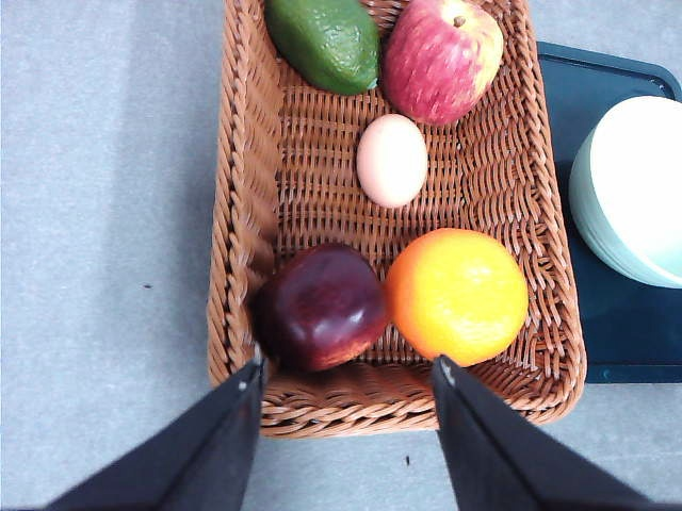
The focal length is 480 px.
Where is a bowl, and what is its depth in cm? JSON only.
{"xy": [626, 172], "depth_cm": 38.3}
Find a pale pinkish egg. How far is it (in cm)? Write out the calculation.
Pixel: (391, 149)
Edge pixels: (392, 114), (392, 207)
Size in the image = 207 - 114 = 93 px
Physical size ≈ 5.7 cm
Distance = focal length · physical size / size in the image = 480 · 5.7 / 93 = 29.4 cm
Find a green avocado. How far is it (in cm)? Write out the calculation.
Pixel: (327, 37)
Edge pixels: (277, 47), (378, 47)
Size in the image = 378 - 277 = 101 px
Physical size ≈ 6.4 cm
Distance = focal length · physical size / size in the image = 480 · 6.4 / 101 = 30.4 cm
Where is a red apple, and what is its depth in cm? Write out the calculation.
Pixel: (443, 48)
Edge pixels: (390, 35), (489, 84)
Size in the image = √((489 - 390)² + (84 - 35)²) = 110 px
Physical size ≈ 6.8 cm
Distance = focal length · physical size / size in the image = 480 · 6.8 / 110 = 29.7 cm
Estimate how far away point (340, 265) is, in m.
0.236
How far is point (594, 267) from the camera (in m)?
0.363
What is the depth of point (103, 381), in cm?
25.9
